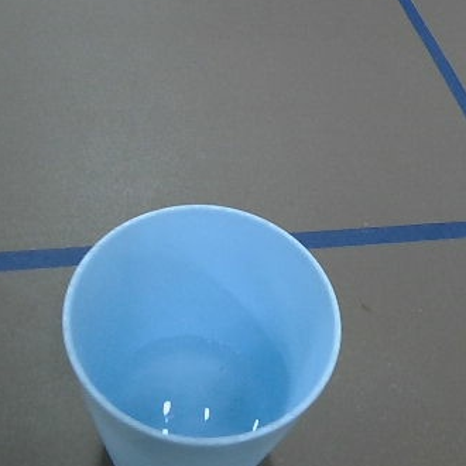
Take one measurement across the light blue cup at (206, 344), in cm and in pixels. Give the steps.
True size ≈ 7.5 cm
Endpoints: (86, 396), (333, 290)
Apparent size = √((333 - 86)² + (396 - 290)²) = 269 px
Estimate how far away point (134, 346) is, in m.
0.238
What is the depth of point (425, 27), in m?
0.442
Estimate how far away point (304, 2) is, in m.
0.439
